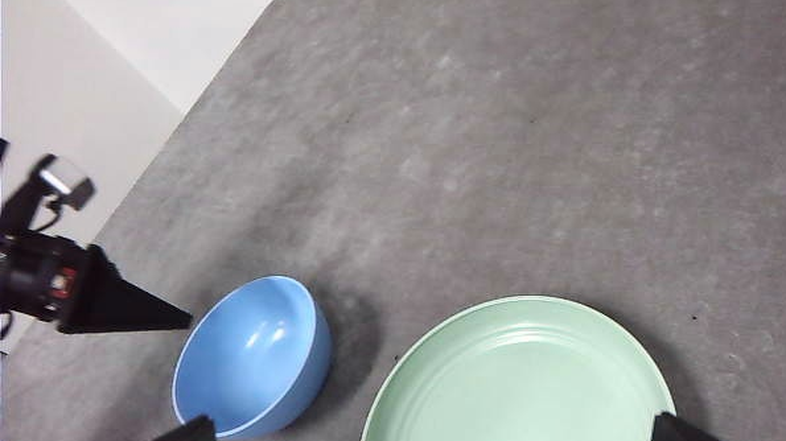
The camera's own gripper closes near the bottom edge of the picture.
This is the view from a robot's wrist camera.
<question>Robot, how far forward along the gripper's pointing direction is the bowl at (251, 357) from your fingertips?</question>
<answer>354 mm</answer>
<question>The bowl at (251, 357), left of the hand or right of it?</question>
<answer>Left</answer>
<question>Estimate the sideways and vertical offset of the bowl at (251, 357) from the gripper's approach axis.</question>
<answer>157 mm to the left, 168 mm down</answer>
